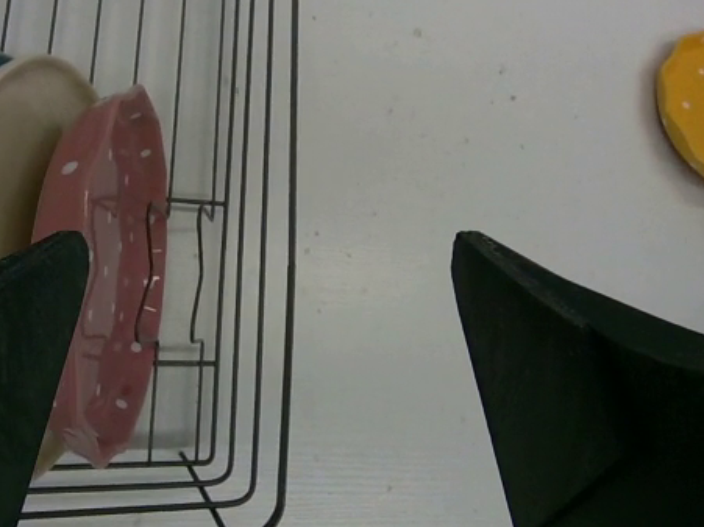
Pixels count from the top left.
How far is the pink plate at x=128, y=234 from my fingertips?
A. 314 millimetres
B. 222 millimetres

B.

